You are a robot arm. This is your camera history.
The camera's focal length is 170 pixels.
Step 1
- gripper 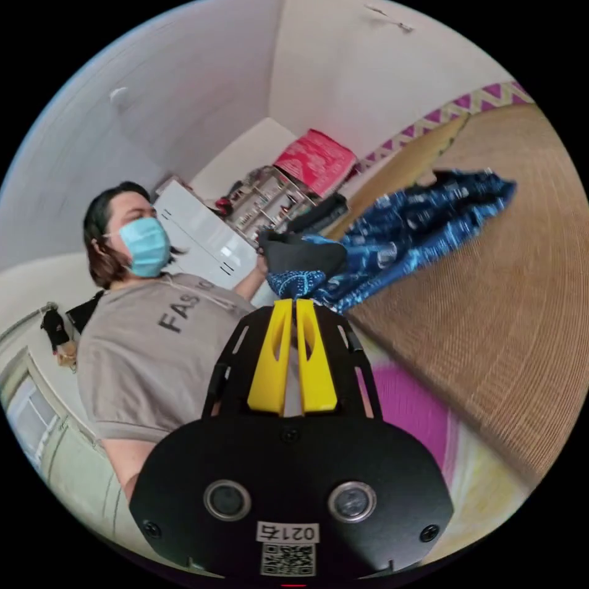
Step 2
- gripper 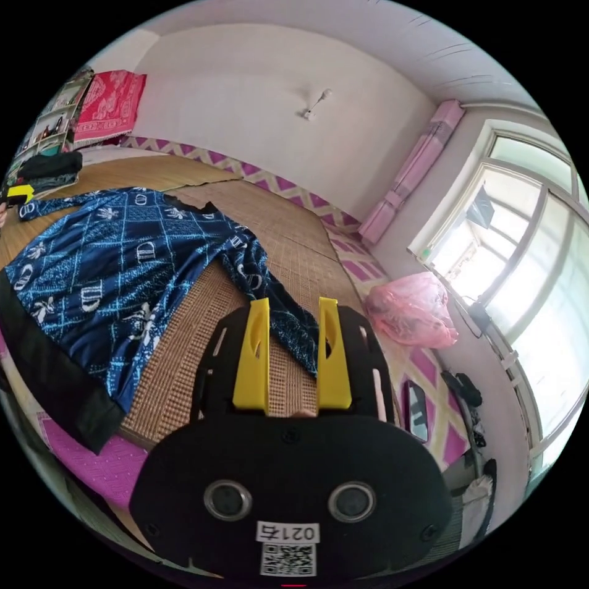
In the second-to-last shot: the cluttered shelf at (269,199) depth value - 10.0 feet
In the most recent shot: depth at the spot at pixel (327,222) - 6.2 feet
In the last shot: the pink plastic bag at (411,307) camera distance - 2.0 feet
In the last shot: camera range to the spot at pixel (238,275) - 1.4 feet
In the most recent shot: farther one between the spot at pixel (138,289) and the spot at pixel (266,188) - The spot at pixel (266,188)
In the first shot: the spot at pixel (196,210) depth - 7.8 feet
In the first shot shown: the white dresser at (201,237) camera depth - 8.3 feet
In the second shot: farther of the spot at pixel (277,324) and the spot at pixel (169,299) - The spot at pixel (277,324)
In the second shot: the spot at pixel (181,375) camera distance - 0.7 feet
